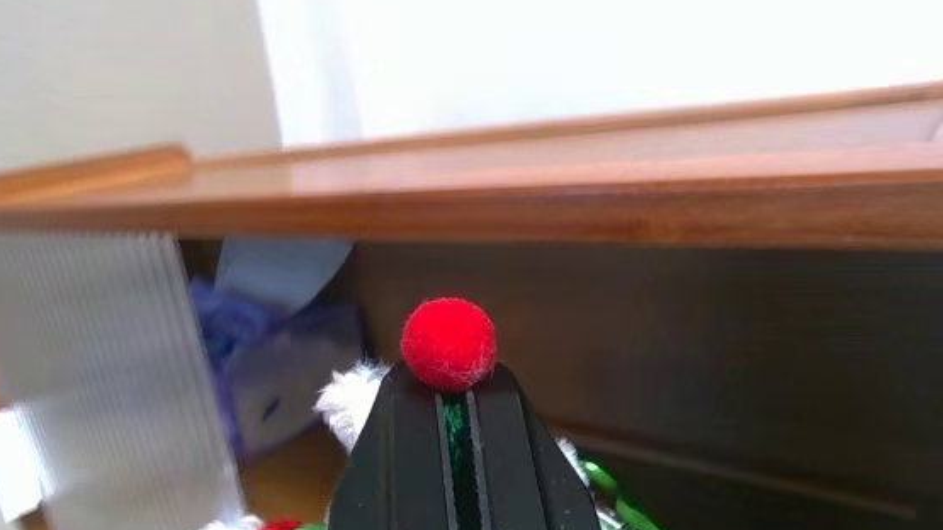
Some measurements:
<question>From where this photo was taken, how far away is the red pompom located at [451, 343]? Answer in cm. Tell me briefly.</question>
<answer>The red pompom located at [451, 343] lies at roughly 8.9 centimeters from the camera.</answer>
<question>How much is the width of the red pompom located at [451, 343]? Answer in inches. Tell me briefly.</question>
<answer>The span of the red pompom located at [451, 343] from edge to edge is 0.5 inches.</answer>
